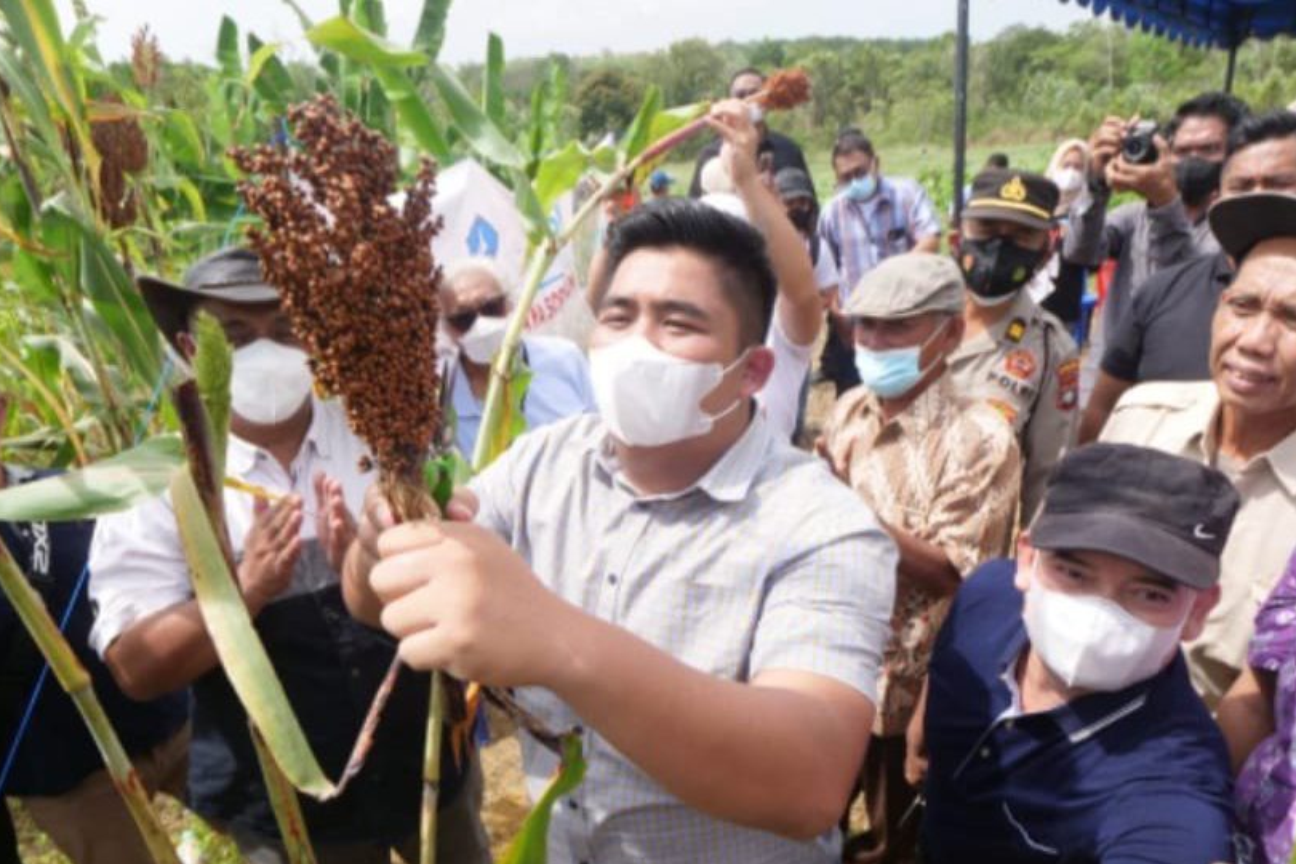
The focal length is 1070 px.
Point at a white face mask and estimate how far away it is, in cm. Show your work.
Pixel: (652, 392)
Edge pixels: (589, 375), (730, 412)
Apparent size = sqrt((730 - 589)**2 + (412 - 375)**2) = 146 px
Actual size ~ 14.3 cm
Depth = focal length * actual size / apparent size = 1070 * 14.3 / 146 = 104.8 cm
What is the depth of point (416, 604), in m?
0.724
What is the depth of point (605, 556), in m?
1.135
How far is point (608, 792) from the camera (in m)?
1.119
